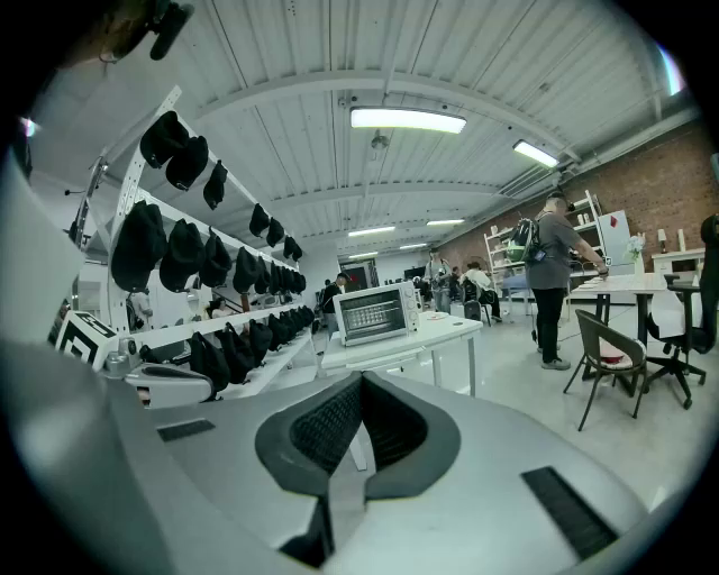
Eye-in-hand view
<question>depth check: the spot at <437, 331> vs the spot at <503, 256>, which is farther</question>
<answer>spot at <503, 256></answer>
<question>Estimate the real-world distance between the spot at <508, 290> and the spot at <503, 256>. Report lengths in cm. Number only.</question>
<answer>221</answer>
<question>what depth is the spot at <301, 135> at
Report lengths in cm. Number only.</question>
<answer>149</answer>
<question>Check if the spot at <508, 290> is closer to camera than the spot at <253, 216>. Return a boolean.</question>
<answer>False</answer>
